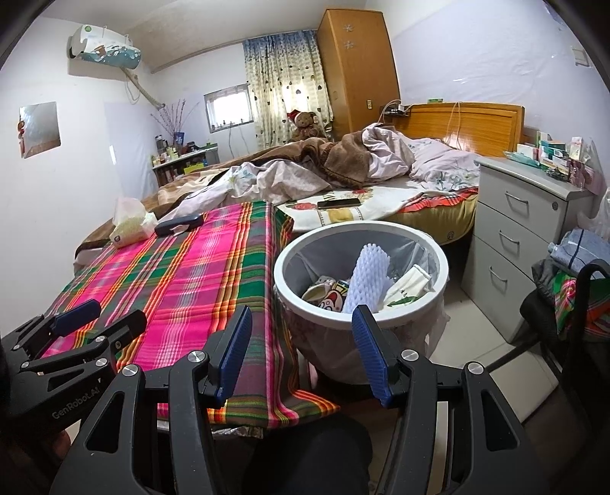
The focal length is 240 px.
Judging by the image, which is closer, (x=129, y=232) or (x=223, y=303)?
(x=223, y=303)

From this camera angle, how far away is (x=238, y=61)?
6.734 ft

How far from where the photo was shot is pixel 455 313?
752 mm

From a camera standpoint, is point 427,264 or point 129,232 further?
point 129,232

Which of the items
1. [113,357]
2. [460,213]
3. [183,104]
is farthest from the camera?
[183,104]

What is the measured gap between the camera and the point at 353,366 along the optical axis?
24.8cm

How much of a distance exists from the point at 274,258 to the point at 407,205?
571 millimetres

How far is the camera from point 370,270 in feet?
0.897

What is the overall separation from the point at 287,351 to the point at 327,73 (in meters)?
2.756

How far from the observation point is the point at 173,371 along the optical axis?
0.065m

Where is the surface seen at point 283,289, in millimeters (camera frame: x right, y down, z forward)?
(-18, 44, 273)

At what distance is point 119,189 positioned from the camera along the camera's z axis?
5.393 feet

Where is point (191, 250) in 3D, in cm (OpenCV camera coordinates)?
(-21.0, -0.3, 42.6)

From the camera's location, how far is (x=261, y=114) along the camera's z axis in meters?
2.375

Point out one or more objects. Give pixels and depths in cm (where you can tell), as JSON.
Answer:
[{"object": "white-rimmed trash bin", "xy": [435, 305], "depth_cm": 22.8}, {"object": "white foam fruit net", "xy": [364, 280]}]

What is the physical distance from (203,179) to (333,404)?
5.538 ft

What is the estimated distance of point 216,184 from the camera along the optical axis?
33.49 inches

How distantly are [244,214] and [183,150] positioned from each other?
2442mm
